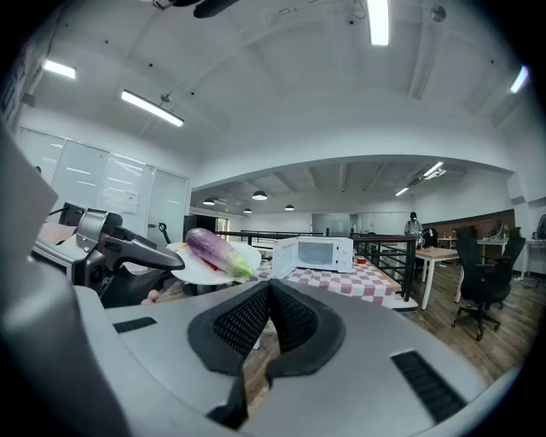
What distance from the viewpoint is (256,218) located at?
6.99m

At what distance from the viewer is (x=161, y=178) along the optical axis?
2.47 meters

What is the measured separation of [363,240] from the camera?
139.7 cm

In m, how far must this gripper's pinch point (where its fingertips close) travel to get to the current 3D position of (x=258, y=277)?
0.82

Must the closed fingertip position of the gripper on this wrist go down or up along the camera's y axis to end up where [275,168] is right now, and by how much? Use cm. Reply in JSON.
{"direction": "up", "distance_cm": 89.6}

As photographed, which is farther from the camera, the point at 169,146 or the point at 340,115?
the point at 169,146

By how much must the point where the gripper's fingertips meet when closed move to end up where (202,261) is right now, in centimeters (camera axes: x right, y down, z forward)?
(-10.7, 2.1, 7.9)

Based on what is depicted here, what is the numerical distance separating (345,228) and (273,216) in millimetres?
3543

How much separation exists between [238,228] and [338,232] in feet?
16.31

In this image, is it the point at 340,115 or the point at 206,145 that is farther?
the point at 206,145

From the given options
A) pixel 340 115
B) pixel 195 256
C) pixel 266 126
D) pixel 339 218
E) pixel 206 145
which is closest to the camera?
pixel 195 256

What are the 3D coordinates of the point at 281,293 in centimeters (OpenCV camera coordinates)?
(0.6, 5.8, 8.7)

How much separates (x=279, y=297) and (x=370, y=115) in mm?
2794

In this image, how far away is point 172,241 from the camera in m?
2.69

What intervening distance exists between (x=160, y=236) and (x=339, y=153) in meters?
4.04

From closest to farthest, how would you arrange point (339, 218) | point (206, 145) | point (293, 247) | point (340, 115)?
point (293, 247), point (340, 115), point (206, 145), point (339, 218)

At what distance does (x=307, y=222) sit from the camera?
19.040ft

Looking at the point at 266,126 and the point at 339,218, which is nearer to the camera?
the point at 266,126

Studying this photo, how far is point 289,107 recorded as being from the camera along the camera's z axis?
2215mm

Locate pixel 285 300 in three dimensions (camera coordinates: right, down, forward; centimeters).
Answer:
(0.9, 6.1, 8.3)

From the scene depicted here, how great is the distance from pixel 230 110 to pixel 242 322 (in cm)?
367.8

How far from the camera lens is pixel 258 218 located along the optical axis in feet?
22.82

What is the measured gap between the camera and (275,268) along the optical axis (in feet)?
2.26

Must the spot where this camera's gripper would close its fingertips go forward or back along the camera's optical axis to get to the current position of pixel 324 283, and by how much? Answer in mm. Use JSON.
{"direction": "forward", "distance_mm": 565}

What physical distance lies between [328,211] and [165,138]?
6451mm

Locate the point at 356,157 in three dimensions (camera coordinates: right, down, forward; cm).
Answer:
(124.8, -87.7, 165.1)

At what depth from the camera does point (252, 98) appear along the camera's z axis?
2204 mm
